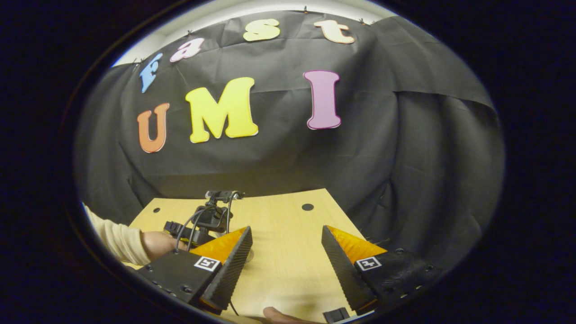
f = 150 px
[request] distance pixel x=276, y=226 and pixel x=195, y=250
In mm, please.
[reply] Approximately 447mm
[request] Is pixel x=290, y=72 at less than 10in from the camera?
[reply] No
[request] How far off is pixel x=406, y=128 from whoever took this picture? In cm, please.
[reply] Approximately 54.9cm
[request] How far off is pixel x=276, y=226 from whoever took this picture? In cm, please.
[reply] Approximately 48.9cm
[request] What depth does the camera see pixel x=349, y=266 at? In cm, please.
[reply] Approximately 6.7cm
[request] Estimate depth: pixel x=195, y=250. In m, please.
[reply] Approximately 0.078m
